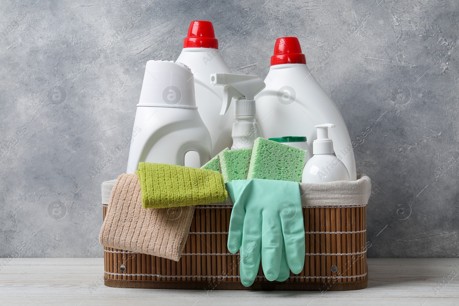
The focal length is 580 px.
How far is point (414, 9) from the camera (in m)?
1.18
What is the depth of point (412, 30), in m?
1.18
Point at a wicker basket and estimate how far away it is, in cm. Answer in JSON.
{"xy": [222, 265], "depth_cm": 89.8}
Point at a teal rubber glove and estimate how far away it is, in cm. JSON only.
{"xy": [266, 228], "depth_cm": 86.3}
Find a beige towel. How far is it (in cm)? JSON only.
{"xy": [143, 223], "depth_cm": 86.7}
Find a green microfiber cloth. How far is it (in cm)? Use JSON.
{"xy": [178, 185], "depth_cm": 84.7}
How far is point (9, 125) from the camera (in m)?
1.22
